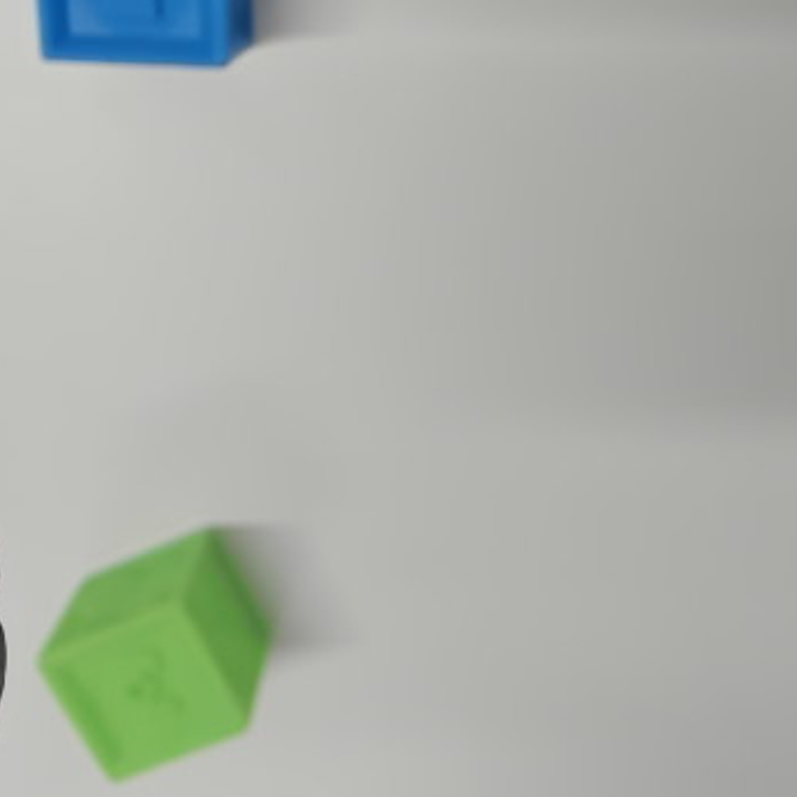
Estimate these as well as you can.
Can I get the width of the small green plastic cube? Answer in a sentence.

The estimated width of the small green plastic cube is 78 mm.

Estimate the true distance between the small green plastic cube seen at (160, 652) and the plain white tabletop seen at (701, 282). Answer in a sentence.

As the crow flies, the small green plastic cube to the plain white tabletop is 227 mm.

